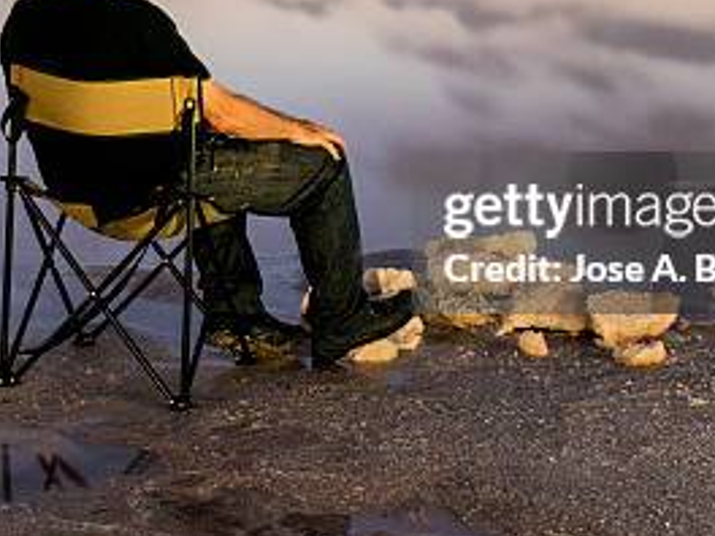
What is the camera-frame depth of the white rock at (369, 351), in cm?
563.3
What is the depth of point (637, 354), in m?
5.504
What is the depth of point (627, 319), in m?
5.805
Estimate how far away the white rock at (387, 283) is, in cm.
631.6
